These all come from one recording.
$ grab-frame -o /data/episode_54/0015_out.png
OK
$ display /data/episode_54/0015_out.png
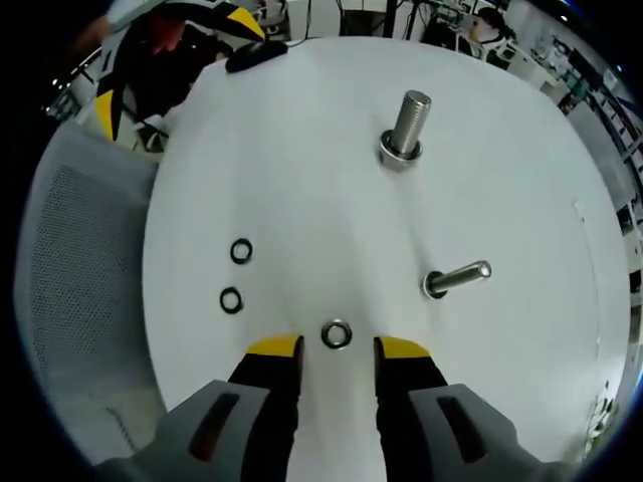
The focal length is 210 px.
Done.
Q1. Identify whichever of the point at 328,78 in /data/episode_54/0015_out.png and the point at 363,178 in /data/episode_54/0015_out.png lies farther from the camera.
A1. The farther one is the point at 328,78 in /data/episode_54/0015_out.png.

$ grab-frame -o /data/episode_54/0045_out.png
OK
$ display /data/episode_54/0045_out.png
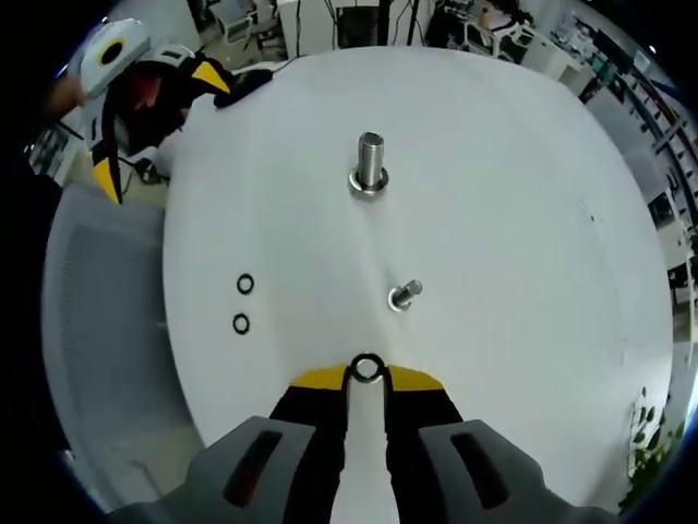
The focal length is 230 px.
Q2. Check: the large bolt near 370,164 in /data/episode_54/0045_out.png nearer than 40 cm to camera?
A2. yes

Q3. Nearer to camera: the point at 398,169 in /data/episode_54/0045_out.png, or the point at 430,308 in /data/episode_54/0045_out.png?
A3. The point at 430,308 in /data/episode_54/0045_out.png is closest.

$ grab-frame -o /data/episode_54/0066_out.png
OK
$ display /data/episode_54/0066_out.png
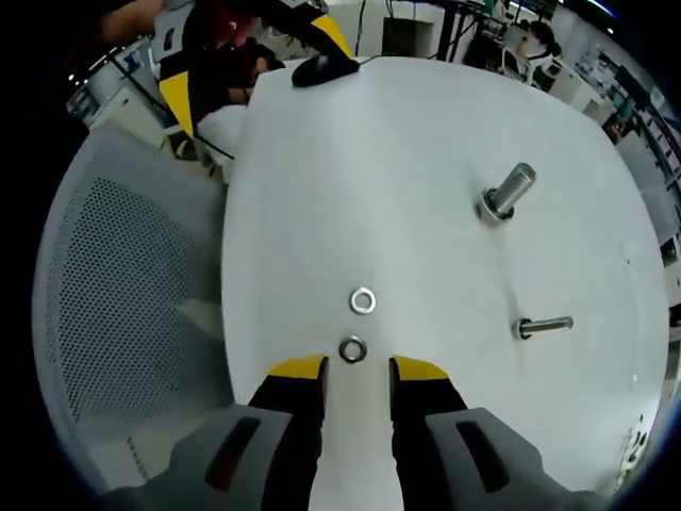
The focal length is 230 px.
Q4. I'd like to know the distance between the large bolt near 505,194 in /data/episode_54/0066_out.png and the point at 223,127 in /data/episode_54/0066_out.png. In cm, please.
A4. Around 73.8 cm, point to point.

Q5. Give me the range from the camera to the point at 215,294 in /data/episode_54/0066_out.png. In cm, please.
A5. I'd say 17.2 cm.

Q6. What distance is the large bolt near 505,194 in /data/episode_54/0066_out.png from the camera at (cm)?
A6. About 14.2 cm.

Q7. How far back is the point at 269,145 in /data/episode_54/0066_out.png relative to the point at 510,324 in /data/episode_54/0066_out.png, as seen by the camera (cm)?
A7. by 7.0 cm

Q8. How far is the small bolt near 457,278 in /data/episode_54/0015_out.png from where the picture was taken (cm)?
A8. The depth is 9.8 cm.

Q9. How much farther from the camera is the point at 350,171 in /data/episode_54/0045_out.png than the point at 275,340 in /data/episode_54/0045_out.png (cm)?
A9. 4.1 cm more distance.

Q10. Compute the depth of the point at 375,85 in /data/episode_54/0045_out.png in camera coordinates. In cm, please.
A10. Looks like 26.8 cm.

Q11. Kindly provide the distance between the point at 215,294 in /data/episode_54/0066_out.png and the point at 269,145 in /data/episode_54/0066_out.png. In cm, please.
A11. That's roughly 16.3 cm.

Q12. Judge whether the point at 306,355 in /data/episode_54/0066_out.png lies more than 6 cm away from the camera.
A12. yes

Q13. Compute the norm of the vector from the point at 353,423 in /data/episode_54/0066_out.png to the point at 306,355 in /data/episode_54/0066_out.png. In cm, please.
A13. I get 6.1 cm.

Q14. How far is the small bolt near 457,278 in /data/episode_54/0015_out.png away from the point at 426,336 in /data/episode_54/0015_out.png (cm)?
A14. Straight line: 5.0 cm.

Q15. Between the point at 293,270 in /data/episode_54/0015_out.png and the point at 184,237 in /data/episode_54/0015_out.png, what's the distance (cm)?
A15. Around 10.0 cm, point to point.

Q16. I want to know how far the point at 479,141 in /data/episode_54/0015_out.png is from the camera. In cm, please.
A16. Depth: 17.7 cm.

